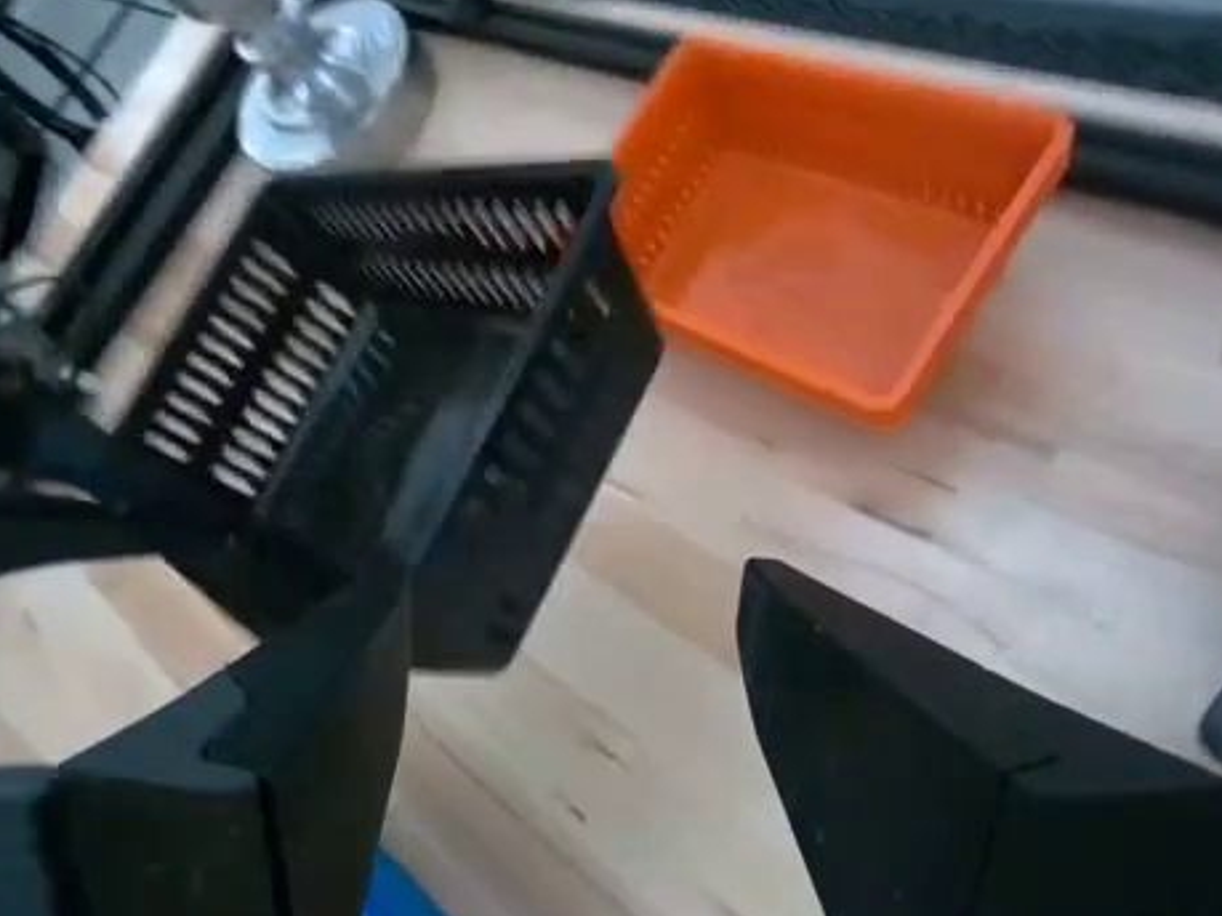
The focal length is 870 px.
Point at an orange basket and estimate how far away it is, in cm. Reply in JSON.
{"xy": [845, 214], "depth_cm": 36.3}
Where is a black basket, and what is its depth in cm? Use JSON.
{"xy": [406, 395], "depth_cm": 27.5}
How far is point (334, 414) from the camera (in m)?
0.287
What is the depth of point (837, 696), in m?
0.081
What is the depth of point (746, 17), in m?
0.419
